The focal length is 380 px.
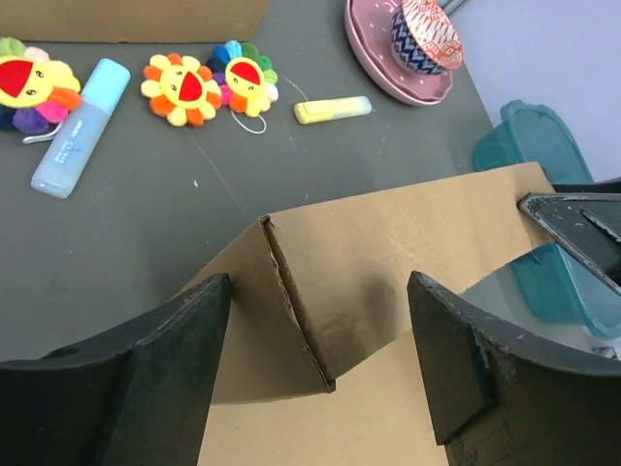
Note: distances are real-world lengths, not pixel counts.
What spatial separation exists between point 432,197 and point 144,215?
212mm

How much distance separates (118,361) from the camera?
0.227 feet

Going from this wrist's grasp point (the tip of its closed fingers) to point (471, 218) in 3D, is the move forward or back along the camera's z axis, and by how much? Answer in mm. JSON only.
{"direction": "forward", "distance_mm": 64}

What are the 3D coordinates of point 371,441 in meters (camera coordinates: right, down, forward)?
(0.050, 0.186, 0.338)

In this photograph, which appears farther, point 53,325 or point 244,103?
point 244,103

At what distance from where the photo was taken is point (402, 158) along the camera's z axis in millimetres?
498

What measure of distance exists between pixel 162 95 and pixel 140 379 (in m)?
0.290

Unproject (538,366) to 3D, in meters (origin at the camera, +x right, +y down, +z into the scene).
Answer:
(0.036, 0.022, 0.061)

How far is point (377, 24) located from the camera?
52.7cm

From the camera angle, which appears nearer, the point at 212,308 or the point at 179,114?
the point at 212,308

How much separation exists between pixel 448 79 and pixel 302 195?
1.145 feet

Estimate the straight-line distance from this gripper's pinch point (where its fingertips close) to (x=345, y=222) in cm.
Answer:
2.6

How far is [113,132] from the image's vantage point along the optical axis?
29.3 cm

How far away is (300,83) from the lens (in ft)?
1.418

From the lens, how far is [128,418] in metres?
0.073

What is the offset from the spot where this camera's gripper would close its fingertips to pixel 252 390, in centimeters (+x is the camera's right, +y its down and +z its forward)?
(-2.8, 4.8, 1.3)

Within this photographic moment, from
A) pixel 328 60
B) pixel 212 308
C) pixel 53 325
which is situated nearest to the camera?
pixel 212 308

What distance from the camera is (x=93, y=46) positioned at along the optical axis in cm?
30.6

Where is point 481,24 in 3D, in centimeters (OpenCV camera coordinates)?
(32.8, -41.2, 73.9)

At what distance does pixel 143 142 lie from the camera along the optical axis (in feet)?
1.000

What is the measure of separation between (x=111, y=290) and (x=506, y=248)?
0.259 m

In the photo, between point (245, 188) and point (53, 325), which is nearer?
point (53, 325)

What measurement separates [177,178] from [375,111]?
29.0 cm

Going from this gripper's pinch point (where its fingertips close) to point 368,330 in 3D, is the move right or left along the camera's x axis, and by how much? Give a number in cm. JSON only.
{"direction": "right", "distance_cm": 1.9}

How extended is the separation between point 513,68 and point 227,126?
0.617 metres

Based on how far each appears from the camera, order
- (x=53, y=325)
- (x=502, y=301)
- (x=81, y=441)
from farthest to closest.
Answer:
1. (x=502, y=301)
2. (x=53, y=325)
3. (x=81, y=441)

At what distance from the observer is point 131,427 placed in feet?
0.241
